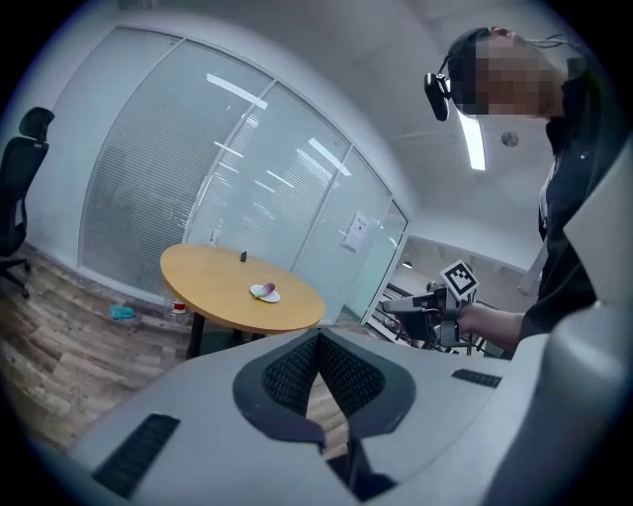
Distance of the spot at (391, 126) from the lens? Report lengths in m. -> 1.69 m
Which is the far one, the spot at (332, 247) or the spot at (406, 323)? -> The spot at (332, 247)
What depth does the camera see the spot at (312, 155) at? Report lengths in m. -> 1.38 m
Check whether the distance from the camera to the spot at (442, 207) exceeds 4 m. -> No
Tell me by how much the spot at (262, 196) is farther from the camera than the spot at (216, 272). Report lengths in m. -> 0.59 m
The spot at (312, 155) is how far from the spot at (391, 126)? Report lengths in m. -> 1.51 m
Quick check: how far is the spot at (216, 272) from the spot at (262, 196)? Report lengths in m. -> 0.85 m
